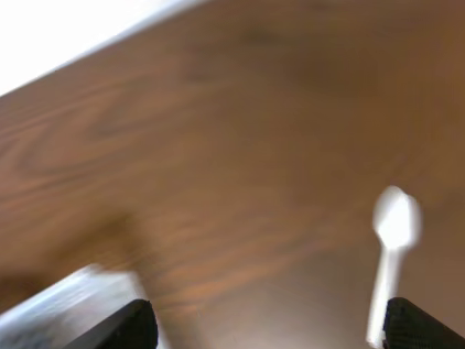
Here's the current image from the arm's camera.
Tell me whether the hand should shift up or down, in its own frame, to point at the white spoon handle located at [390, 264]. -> down
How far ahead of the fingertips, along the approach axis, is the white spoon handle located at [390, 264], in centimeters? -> 24.8
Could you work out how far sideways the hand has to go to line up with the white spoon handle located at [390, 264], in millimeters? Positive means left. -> -135
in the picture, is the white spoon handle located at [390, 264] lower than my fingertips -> no
